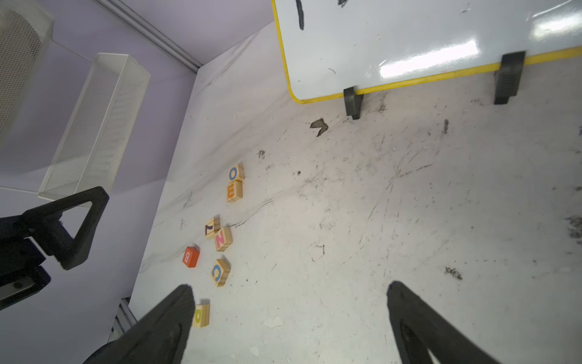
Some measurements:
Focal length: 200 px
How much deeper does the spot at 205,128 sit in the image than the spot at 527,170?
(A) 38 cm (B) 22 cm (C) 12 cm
(A) 38 cm
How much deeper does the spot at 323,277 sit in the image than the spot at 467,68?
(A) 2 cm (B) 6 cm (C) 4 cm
(B) 6 cm
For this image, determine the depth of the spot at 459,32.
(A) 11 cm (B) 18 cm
(B) 18 cm
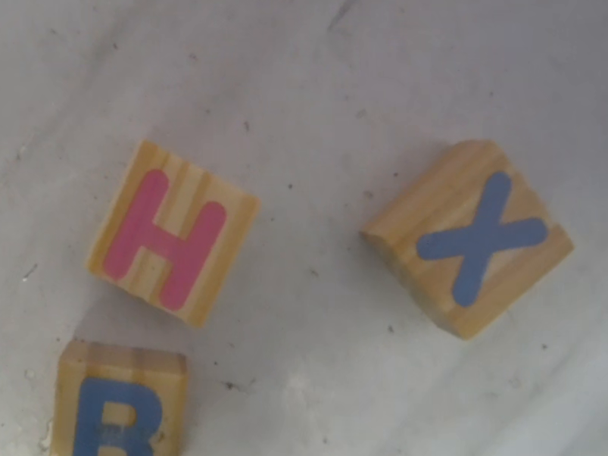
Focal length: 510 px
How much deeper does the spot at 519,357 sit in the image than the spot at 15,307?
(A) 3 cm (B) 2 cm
(A) 3 cm
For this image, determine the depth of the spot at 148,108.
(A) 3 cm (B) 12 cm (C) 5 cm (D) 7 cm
(B) 12 cm
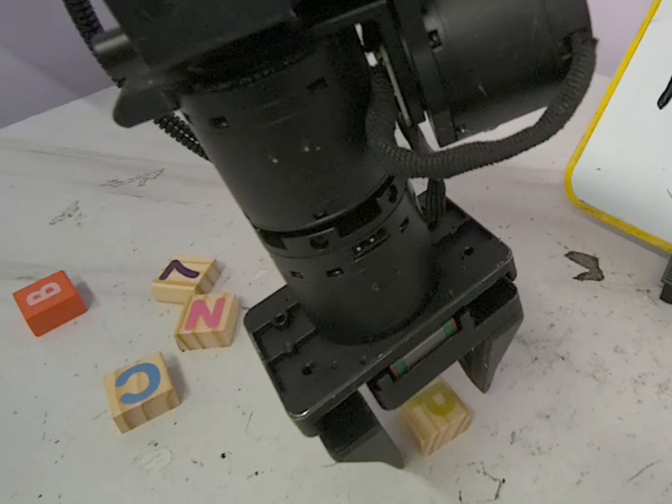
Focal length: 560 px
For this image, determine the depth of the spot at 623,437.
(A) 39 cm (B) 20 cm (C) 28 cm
(C) 28 cm
